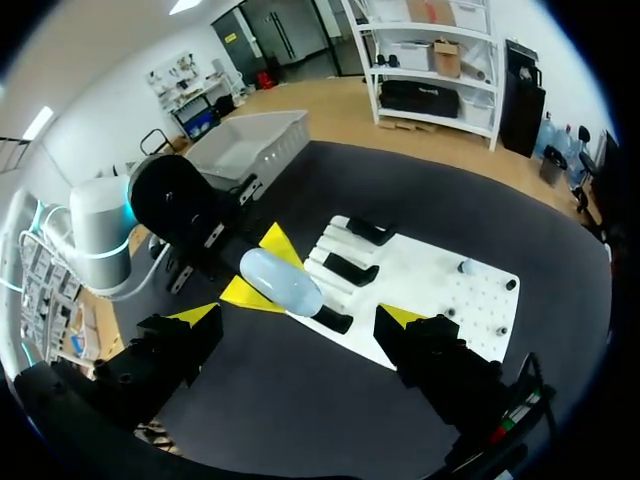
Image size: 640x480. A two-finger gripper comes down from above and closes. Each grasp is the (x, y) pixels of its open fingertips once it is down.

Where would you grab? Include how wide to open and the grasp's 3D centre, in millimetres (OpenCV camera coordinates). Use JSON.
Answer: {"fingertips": [[321, 261], [385, 285]], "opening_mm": 88, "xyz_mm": [55, 48, 249]}

